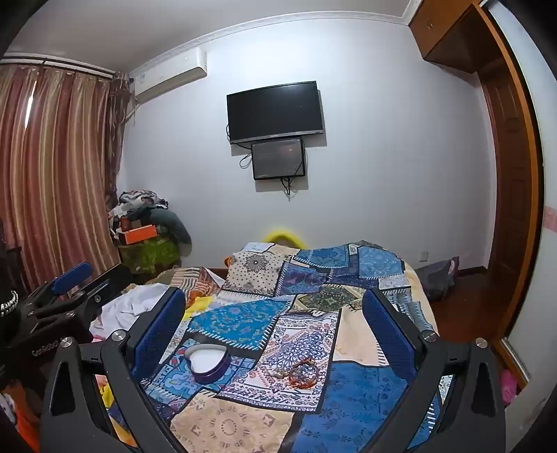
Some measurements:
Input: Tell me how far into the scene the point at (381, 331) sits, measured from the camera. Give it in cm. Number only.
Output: 8.7
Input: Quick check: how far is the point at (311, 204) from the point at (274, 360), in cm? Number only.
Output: 139.6
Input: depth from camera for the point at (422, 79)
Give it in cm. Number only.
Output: 114.9
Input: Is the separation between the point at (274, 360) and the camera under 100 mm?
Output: Nope.
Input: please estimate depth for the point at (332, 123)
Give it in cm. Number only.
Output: 145.2
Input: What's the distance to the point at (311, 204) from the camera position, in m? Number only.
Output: 1.644
